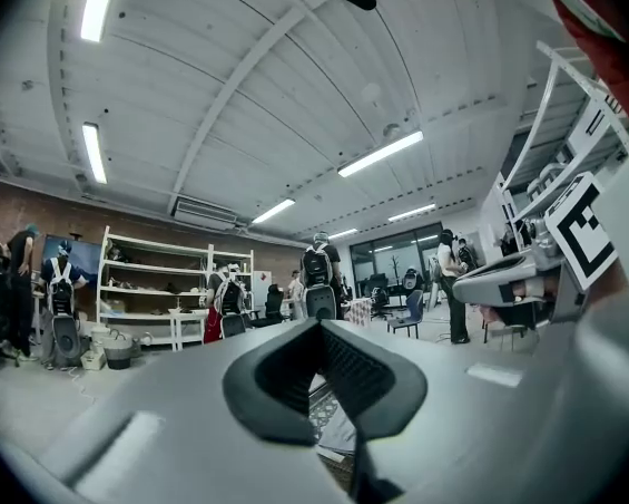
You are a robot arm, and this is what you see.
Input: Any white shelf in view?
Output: Yes
